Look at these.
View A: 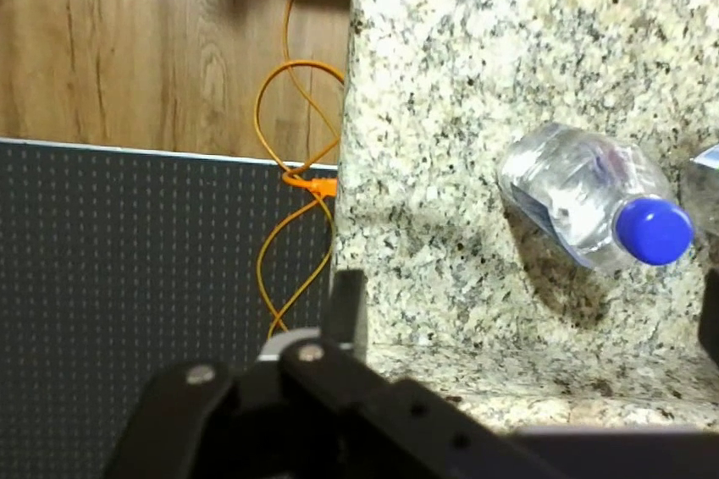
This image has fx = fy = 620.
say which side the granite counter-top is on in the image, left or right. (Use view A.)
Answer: Right
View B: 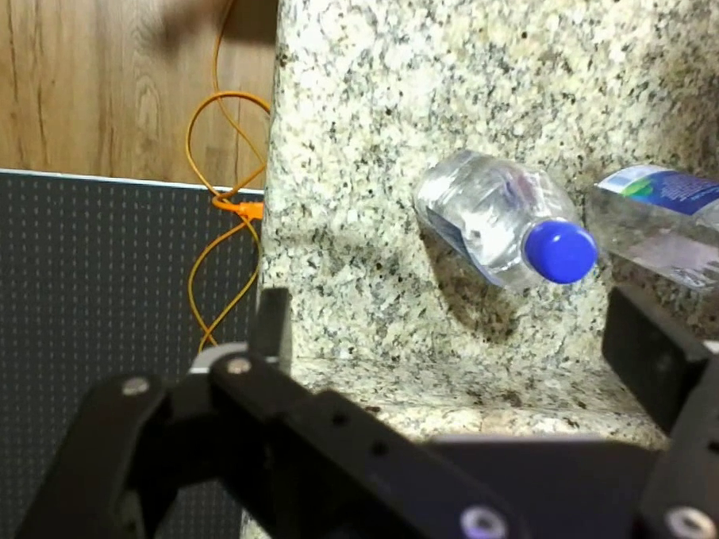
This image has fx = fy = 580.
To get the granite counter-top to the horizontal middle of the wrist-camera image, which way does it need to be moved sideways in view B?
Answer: Left
